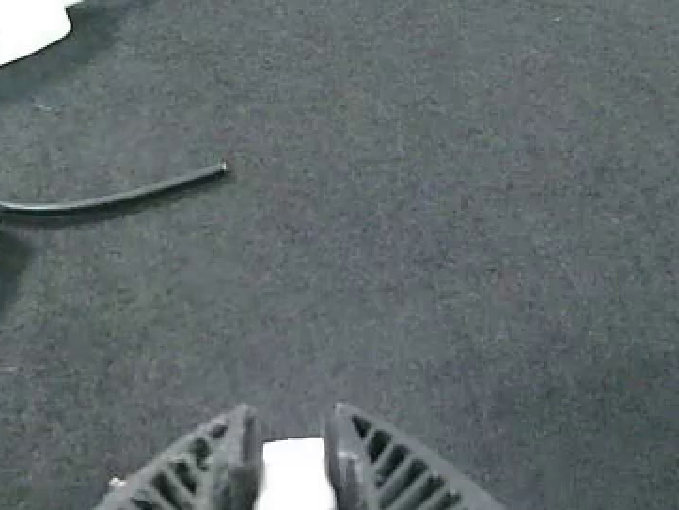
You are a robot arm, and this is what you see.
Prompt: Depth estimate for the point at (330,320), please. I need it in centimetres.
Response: 22.7

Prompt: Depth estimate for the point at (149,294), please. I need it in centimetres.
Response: 23.6

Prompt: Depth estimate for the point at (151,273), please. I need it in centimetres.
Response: 23.8

